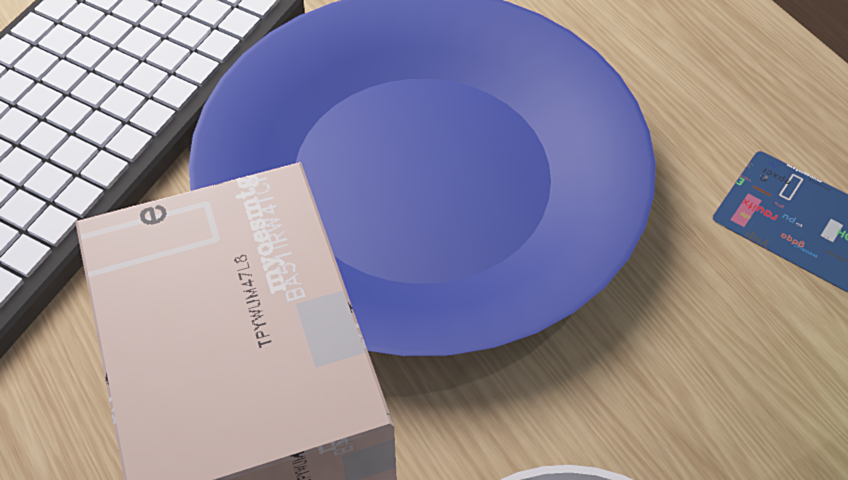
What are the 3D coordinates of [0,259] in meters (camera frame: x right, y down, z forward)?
(-0.193, 0.009, 0.463)

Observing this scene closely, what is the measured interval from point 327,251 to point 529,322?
18.6 cm

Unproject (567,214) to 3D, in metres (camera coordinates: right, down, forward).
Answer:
(0.069, -0.012, 0.489)

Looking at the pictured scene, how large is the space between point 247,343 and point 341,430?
3.4 centimetres

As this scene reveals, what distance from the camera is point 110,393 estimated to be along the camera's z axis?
248mm

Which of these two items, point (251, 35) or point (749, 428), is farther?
point (251, 35)

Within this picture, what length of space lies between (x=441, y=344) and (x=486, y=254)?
2.55 inches

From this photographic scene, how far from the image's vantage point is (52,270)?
463 millimetres

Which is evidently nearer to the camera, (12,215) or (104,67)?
(12,215)

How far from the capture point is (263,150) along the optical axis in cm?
50.8

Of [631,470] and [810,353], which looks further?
[810,353]

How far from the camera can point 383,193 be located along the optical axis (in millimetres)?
500

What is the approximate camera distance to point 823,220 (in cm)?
49.6

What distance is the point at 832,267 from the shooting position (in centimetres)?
48.1

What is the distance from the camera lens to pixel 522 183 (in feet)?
1.65

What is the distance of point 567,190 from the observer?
1.634 ft

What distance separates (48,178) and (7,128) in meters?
0.04
